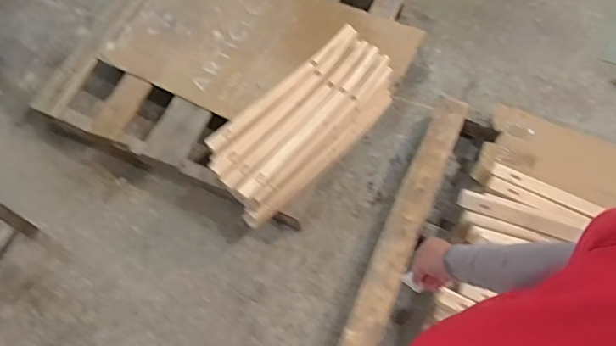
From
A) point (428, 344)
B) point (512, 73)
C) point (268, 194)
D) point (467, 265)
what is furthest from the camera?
point (512, 73)

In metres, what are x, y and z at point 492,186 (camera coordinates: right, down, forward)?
(0.508, 0.036, 1.331)

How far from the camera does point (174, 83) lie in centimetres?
165.6

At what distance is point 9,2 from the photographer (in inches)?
81.03

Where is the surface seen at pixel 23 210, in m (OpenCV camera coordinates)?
(-0.935, 0.124, 1.589)

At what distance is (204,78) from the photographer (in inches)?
65.52

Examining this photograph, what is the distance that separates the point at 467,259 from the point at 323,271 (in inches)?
35.47

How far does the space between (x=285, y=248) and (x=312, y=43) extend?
2.595 ft

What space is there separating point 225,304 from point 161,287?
0.200 m

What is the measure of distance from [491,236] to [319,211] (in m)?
0.516

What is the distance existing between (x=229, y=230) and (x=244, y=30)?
0.744m

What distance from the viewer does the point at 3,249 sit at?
1477 mm

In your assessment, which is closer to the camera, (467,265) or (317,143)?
(467,265)

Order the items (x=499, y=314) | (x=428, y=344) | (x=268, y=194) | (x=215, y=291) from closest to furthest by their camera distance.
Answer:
1. (x=499, y=314)
2. (x=428, y=344)
3. (x=268, y=194)
4. (x=215, y=291)

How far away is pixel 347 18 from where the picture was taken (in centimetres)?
182.9

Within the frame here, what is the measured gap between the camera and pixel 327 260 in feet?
4.919

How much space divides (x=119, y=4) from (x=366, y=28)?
3.105 feet

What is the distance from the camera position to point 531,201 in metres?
1.307

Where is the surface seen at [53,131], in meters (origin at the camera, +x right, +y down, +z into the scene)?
(-0.894, -0.144, 1.696)

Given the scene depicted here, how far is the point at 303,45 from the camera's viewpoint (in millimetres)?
1809

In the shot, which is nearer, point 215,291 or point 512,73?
point 215,291

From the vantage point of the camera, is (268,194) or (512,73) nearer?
(268,194)

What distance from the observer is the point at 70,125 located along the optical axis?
5.418 feet
